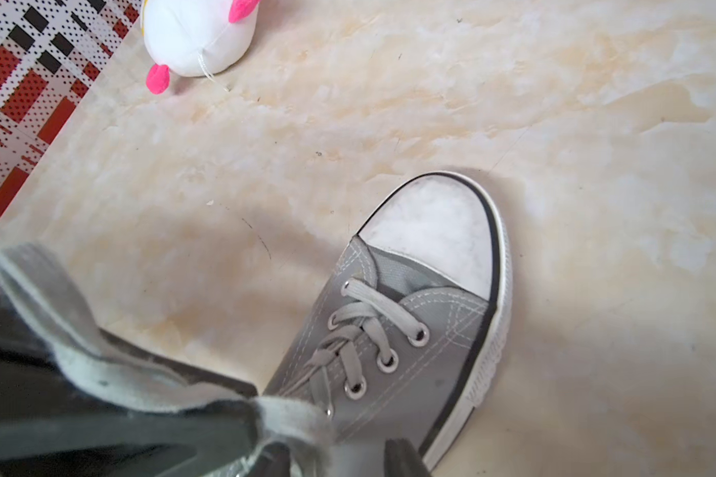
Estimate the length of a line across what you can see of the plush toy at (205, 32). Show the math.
True size: about 9.8 cm
Edges: (142, 32), (253, 32)
Size in the image = 253 - 142 = 111 px
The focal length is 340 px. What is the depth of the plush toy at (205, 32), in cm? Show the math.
Distance from the camera = focal length * true size / size in the image = 340 * 9.8 / 111 = 30.0 cm
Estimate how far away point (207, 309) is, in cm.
24.3
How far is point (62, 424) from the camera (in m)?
0.08
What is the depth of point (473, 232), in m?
0.16
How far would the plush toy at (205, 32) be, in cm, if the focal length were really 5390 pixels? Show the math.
Distance from the camera = focal length * true size / size in the image = 5390 * 9.8 / 111 = 475.9 cm
